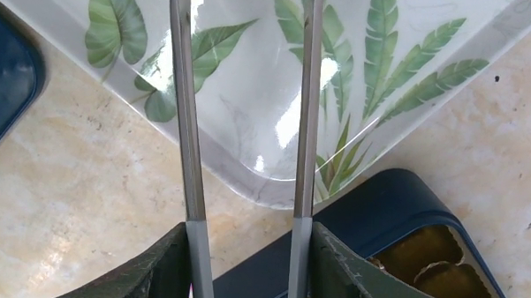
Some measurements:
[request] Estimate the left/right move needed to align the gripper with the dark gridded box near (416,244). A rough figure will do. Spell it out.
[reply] right ninety-two millimetres
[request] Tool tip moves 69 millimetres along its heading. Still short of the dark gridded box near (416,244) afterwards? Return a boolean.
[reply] false
